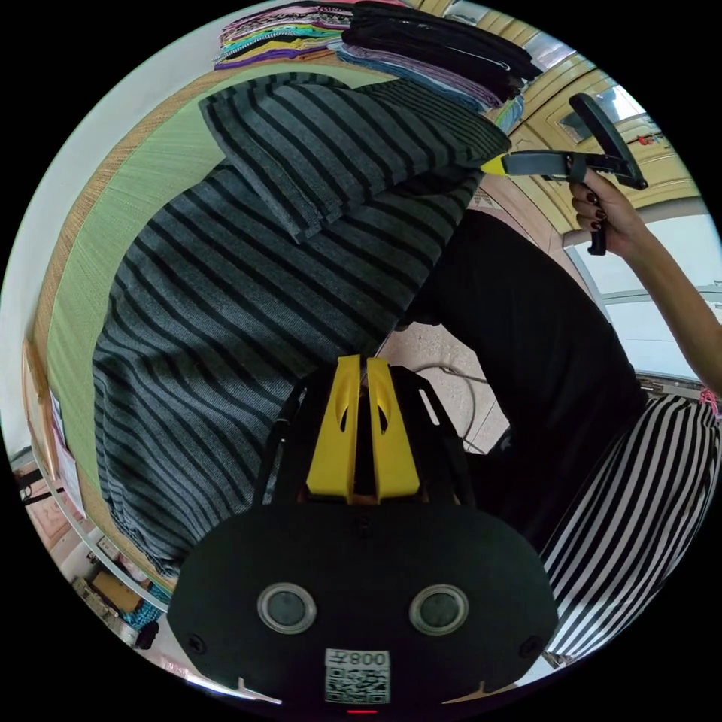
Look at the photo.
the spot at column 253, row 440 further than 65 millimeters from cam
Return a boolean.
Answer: True
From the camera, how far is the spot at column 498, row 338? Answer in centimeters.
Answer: 18.6 centimeters
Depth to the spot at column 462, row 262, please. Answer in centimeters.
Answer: 18.2 centimeters
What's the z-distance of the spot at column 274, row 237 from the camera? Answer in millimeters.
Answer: 152 millimeters
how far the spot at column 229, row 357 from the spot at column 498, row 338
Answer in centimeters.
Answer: 24.5 centimeters
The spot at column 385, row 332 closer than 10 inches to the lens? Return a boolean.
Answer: True
